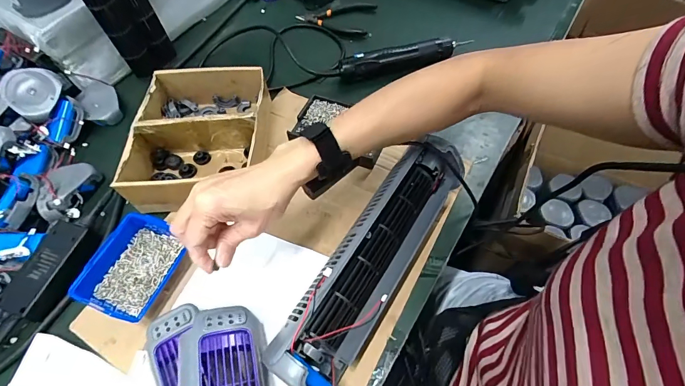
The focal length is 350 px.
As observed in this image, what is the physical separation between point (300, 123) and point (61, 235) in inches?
13.35

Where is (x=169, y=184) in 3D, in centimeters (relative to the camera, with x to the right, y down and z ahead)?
(-20.3, -1.0, 41.3)

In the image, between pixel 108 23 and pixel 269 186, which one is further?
pixel 108 23

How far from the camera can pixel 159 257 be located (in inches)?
16.49

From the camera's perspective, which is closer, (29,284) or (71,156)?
(29,284)

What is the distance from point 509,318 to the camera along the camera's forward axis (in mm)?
424

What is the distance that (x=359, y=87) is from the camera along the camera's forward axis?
1.956 ft

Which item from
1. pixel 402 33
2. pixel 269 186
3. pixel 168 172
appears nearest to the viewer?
pixel 269 186

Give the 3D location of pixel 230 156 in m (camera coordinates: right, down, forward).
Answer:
(-0.164, -0.054, 0.514)

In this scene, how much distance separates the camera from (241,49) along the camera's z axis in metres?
0.639

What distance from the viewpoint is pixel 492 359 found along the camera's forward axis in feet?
1.255

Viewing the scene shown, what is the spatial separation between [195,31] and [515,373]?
0.763 m

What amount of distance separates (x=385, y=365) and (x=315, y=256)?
0.143 meters

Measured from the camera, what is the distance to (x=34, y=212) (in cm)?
46.7

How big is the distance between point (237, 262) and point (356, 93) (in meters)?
0.350

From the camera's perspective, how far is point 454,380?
414mm

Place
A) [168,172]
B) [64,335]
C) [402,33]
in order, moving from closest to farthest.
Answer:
1. [64,335]
2. [168,172]
3. [402,33]

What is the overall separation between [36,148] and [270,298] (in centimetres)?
43.8

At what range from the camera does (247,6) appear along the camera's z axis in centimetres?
71.5

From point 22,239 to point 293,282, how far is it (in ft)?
1.115

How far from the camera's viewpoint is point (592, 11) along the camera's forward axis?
1238 millimetres

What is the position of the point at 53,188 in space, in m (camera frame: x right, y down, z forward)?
(-0.385, -0.006, 0.466)

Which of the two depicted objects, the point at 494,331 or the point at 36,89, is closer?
the point at 494,331
